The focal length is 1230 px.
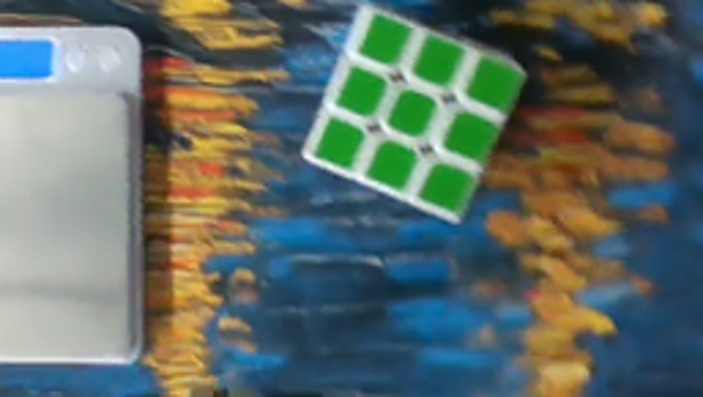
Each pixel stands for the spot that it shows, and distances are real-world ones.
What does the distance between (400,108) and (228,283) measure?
10.7 centimetres

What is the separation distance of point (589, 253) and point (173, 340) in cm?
15.7

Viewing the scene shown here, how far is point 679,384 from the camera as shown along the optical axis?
18.70 inches

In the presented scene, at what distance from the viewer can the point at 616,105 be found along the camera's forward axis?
0.45 metres

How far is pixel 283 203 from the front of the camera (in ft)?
1.50

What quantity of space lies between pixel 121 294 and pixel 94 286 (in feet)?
0.03

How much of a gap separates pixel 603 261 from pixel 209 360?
0.15 metres

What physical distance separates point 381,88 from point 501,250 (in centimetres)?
9.5

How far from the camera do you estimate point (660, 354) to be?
0.47 m

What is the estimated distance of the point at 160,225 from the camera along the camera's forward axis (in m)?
0.46

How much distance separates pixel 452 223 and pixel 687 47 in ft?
0.34

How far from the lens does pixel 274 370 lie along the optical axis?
47.2 cm

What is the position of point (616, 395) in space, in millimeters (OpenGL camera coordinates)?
(97, -71, -476)

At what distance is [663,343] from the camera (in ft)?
1.55

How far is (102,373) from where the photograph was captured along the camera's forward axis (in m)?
0.47

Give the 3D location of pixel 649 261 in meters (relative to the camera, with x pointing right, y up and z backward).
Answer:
(0.107, -0.022, -0.465)

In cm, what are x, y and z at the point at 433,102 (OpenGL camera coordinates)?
(2.7, 3.1, -40.2)

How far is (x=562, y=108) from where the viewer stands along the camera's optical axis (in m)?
0.45
